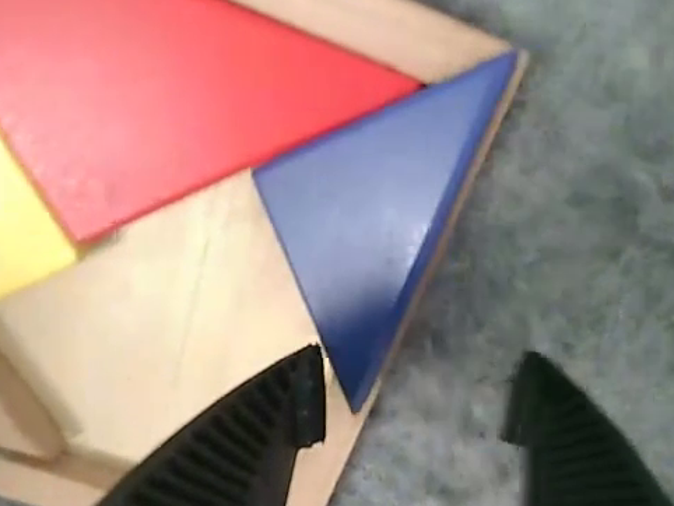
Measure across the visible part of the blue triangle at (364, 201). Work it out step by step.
Physical size ≈ 3.2 cm
Edges: (273, 162), (441, 234)
Apparent size = sqrt((441 - 273)^2 + (234 - 162)^2) = 183 px
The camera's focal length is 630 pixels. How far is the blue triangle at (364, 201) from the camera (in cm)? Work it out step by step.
Depth = focal length * physical size / apparent size = 630 * 3.2 / 183 = 11.0 cm
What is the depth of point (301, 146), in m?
0.108
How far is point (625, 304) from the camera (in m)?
0.131
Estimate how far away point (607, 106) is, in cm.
11.6
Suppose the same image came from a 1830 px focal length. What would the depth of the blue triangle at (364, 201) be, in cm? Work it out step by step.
Depth = focal length * physical size / apparent size = 1830 * 3.2 / 183 = 32.0 cm
